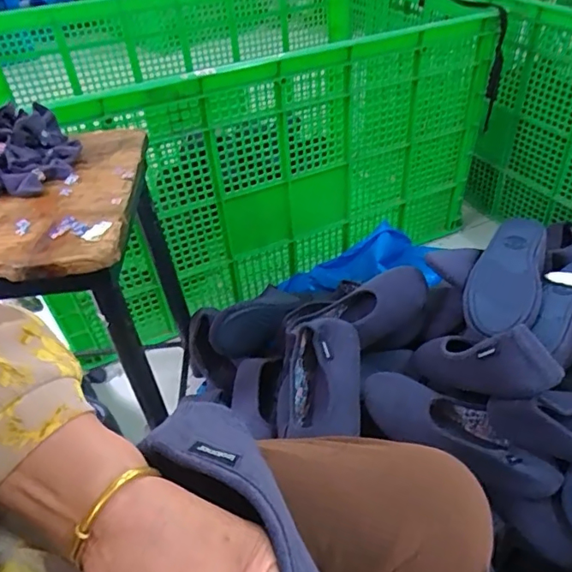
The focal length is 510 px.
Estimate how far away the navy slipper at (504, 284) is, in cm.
74.3
